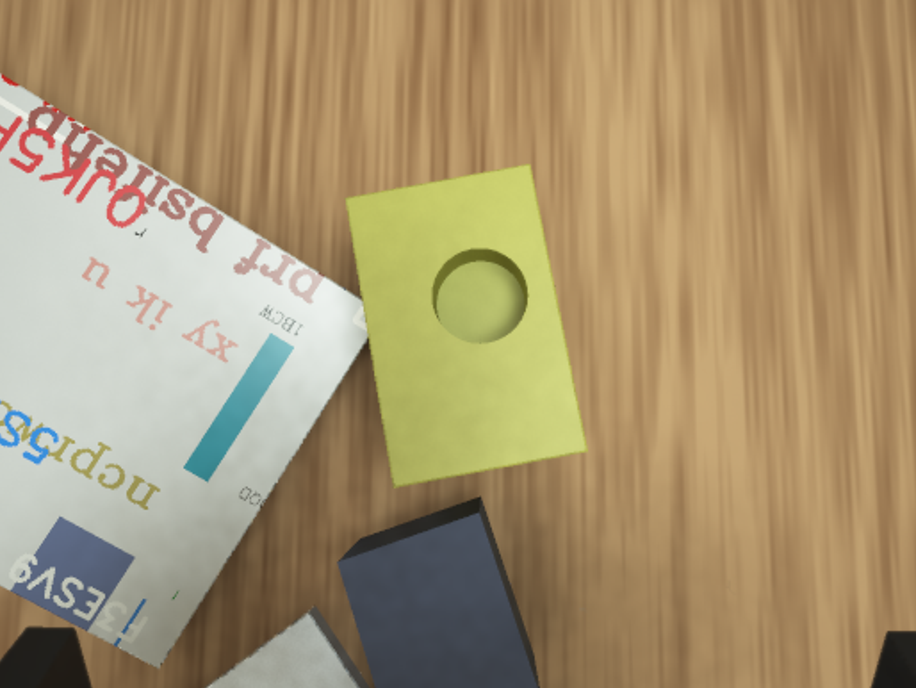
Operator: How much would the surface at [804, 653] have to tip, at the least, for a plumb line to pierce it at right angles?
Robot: 0°
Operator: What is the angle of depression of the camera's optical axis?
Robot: 85°
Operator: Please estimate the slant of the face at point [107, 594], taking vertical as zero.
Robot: 78°
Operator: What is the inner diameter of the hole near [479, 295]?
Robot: 24mm
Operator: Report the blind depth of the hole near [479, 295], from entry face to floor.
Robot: 17mm
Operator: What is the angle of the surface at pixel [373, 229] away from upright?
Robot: 90°
